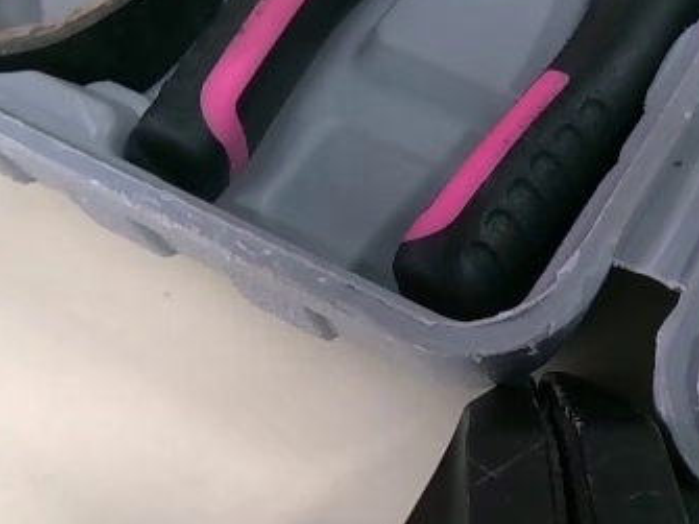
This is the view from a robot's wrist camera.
Q: From the camera, how far is pixel (599, 72)?
A: About 93 millimeters
Q: From the camera, how far is pixel (401, 218)?
A: About 102 millimeters
Q: From the camera, how far is pixel (422, 512)?
A: About 72 millimeters
Q: From the camera, how far is pixel (691, 387)?
A: About 71 millimeters
Q: From the camera, how far is pixel (136, 420)?
A: About 104 millimeters
Q: From the camera, how far is pixel (508, 353)?
A: About 79 millimeters
Q: Compute the depth of pixel (30, 255) in camera coordinates.
A: About 116 millimeters
